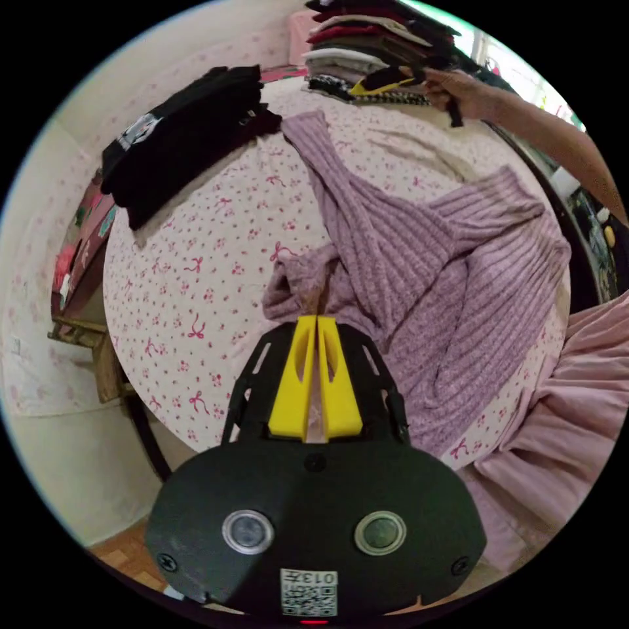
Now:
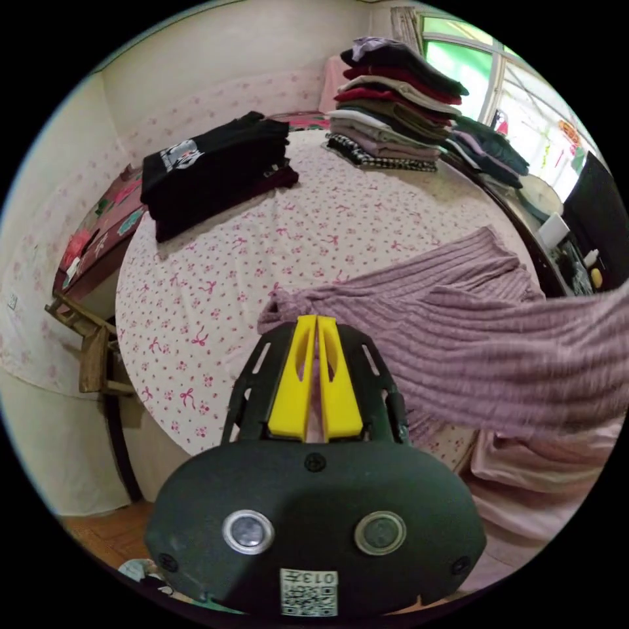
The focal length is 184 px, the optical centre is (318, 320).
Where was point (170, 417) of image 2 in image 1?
[184, 426]
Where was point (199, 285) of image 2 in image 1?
[184, 266]
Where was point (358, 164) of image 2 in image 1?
[350, 100]
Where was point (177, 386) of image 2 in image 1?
[183, 391]
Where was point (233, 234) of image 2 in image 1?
[214, 196]
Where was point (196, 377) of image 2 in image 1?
[202, 377]
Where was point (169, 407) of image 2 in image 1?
[181, 415]
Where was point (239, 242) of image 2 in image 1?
[223, 204]
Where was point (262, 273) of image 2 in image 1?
[257, 234]
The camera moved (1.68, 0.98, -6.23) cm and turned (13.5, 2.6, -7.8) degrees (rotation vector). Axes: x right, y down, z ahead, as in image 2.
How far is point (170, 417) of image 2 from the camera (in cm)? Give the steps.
Same point in image 1: (184, 426)
Lens distortion: too large to triangulate
Estimated depth ≈ 21.4 cm
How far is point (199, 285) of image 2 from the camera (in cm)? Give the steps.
Same point in image 1: (184, 266)
Lens distortion: too large to triangulate
Estimated depth ≈ 30.3 cm
